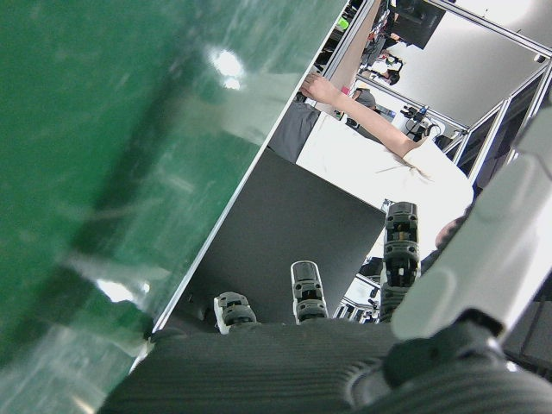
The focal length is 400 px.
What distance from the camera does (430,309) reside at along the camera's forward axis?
6.8cm

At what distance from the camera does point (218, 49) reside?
112 millimetres

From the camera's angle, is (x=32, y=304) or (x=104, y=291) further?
(x=104, y=291)

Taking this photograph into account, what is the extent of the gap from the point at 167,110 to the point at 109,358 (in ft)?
0.371

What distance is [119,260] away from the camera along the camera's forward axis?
123mm

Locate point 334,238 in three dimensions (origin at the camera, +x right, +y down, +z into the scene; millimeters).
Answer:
(77, 38, 540)

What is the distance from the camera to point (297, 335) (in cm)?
8.7

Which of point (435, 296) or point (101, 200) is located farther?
point (101, 200)

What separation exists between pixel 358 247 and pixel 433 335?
476mm

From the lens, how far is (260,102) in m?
0.187

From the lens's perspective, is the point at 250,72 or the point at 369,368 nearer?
the point at 369,368

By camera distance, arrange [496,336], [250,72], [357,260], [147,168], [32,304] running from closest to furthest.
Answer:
[496,336]
[32,304]
[147,168]
[250,72]
[357,260]

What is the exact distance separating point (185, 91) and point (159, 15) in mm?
29

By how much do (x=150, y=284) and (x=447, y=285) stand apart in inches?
5.22

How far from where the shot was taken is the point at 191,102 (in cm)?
11.3

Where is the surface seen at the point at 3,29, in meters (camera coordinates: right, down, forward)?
(-0.034, -0.022, 0.049)

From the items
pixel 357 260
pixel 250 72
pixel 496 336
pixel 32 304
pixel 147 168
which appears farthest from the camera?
pixel 357 260

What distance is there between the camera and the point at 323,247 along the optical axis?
21.51 inches

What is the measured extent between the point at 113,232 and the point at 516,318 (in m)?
0.094

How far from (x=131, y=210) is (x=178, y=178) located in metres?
0.026

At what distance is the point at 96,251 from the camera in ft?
0.340

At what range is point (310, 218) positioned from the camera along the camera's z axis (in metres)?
0.545

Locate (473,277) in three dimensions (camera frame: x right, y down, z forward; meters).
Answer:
(0.032, 0.011, 0.064)
